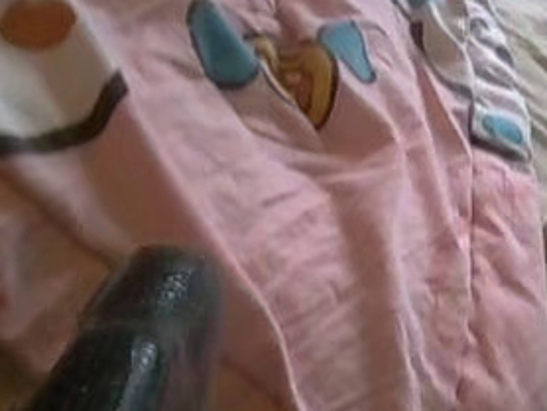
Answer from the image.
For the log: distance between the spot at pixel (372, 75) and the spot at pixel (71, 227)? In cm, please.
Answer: 22.4 cm.
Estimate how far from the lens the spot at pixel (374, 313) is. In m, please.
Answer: 0.376 m.
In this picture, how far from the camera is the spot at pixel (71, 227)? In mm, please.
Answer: 336 mm.
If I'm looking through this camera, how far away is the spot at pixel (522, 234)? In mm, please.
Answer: 441 mm.
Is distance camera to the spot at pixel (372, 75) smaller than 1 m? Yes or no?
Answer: Yes.
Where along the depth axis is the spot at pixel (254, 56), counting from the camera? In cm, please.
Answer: 44.9 cm.
